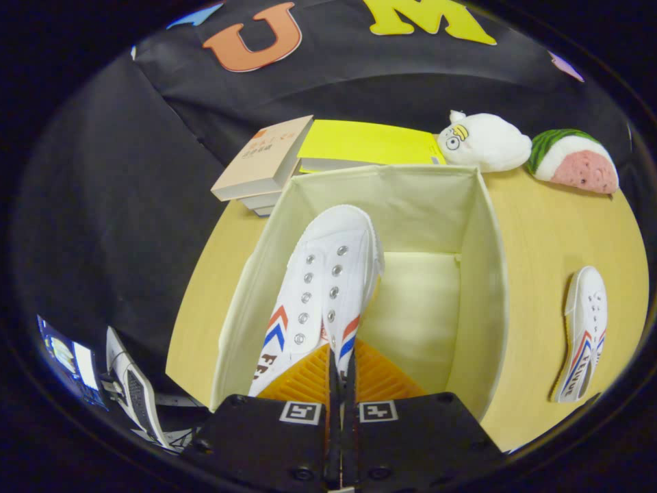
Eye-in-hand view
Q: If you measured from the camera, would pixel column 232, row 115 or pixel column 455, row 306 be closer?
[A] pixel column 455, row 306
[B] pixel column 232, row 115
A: [A]
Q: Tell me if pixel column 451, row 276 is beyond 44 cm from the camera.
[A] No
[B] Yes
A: [A]
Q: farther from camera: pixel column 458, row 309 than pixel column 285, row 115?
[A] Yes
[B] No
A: [B]
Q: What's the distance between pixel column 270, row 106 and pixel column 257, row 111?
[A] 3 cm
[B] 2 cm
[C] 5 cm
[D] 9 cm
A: [C]
